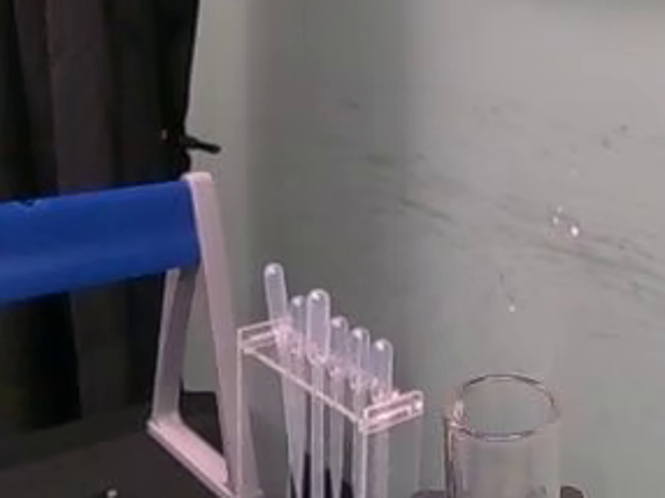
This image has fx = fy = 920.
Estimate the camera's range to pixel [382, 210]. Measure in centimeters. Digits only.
118.0
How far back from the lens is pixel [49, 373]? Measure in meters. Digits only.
1.181
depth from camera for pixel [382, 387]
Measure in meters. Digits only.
0.592
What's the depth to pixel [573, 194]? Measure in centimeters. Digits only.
89.8
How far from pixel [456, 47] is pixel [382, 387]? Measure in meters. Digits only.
0.533
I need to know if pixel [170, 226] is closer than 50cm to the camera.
no
